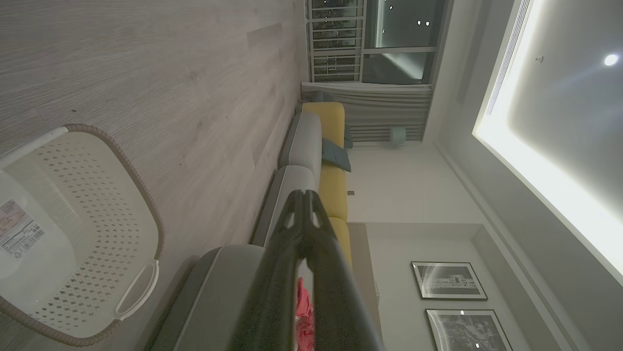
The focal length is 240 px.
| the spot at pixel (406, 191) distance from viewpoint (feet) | 11 |
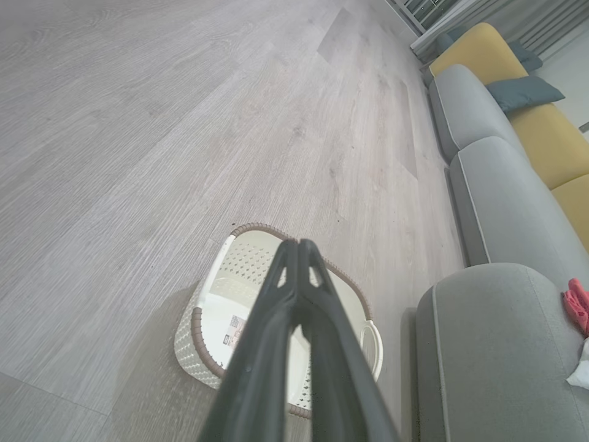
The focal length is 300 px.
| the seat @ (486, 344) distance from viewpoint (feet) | 2 |
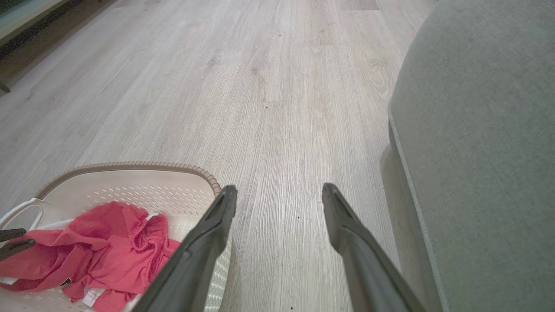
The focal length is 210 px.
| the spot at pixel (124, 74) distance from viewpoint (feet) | 3 |
